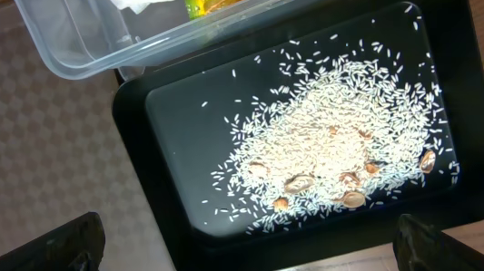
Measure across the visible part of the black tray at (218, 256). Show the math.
True size ≈ 20.0 cm
Edges: (282, 23), (339, 254)
Apparent size = √((339 − 282)² + (254 − 23)²) = 238 px
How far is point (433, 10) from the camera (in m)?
0.23
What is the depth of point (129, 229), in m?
0.29
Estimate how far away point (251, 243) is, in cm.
28.4
